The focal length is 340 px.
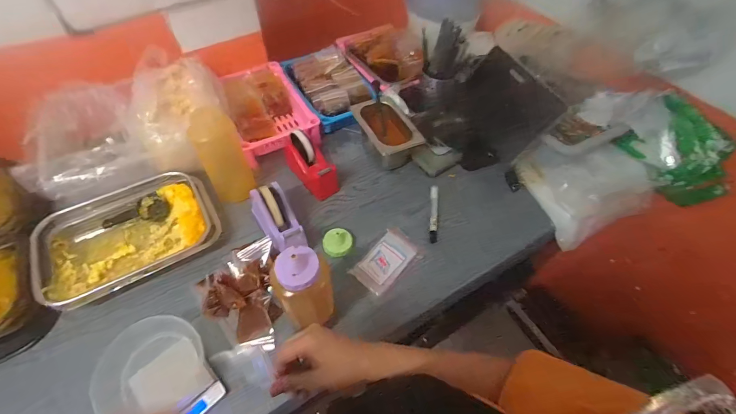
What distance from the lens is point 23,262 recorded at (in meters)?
0.618

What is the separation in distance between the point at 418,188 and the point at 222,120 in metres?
0.439

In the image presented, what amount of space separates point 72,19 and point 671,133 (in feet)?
4.084

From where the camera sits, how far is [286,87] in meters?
0.935

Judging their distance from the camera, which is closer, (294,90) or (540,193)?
(540,193)

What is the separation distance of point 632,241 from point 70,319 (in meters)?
1.277

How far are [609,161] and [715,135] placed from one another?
181 millimetres

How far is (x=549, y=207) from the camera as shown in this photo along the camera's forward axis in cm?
75.5

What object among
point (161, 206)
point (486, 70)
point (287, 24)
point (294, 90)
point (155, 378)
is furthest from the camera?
point (287, 24)

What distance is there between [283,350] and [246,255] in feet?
1.038

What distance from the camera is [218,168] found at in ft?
2.329

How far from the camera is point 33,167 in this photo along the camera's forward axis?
66.8 cm

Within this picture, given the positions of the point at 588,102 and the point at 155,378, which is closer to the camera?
the point at 155,378

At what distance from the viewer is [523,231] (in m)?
0.807

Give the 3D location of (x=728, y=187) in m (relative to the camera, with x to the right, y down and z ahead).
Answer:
(0.779, -0.043, 0.737)

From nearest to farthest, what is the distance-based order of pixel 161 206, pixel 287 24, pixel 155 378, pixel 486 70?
pixel 155 378 < pixel 161 206 < pixel 486 70 < pixel 287 24

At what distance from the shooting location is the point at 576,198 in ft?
2.489

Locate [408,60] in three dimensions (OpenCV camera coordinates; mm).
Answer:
(113, -414, 961)

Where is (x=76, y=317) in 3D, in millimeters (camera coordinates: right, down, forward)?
(-541, 206, 634)

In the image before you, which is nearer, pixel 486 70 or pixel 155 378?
pixel 155 378

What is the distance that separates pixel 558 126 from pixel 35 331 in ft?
3.537

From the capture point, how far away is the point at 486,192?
82.4cm

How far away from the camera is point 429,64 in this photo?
872 mm
